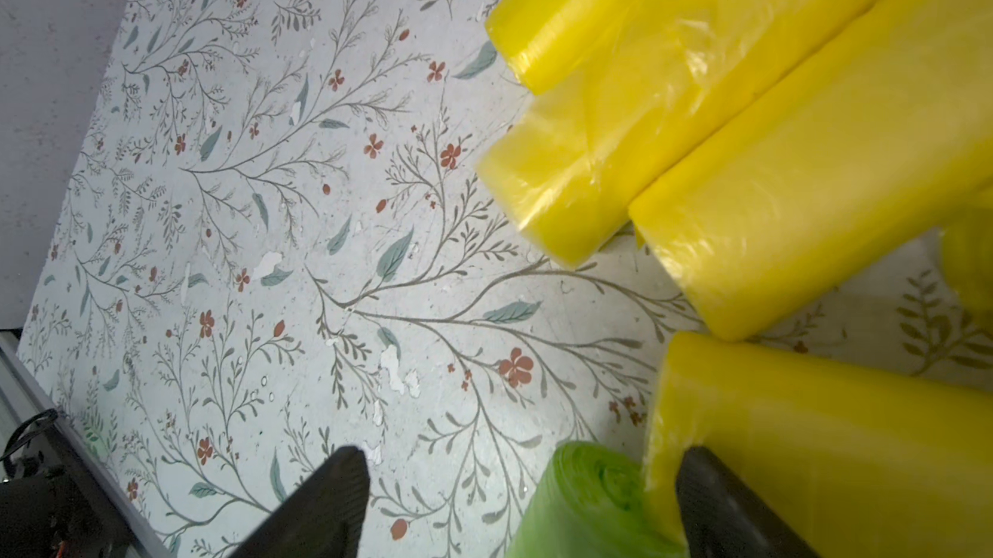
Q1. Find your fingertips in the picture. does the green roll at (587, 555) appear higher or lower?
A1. lower

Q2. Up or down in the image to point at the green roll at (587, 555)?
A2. down

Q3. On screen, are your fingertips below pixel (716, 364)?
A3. yes

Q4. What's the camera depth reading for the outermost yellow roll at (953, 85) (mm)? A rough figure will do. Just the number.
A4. 86

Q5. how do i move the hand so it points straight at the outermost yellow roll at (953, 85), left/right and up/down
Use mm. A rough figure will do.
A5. right 92, then up 78

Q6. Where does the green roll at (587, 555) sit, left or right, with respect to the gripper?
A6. right

